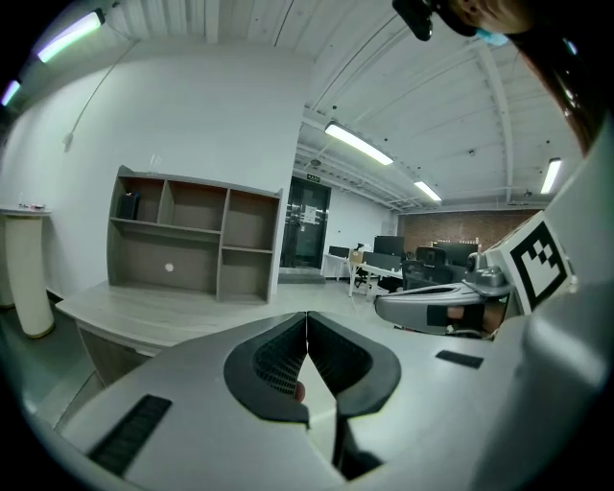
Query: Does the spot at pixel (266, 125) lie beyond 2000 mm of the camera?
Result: Nope.
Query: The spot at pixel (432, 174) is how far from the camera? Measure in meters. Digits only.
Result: 2.38
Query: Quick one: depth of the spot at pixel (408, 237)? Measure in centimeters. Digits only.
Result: 452
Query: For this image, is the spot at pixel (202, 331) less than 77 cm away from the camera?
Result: Yep.
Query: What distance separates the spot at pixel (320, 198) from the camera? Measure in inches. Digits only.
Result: 150
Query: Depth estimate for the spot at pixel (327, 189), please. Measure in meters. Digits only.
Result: 3.85
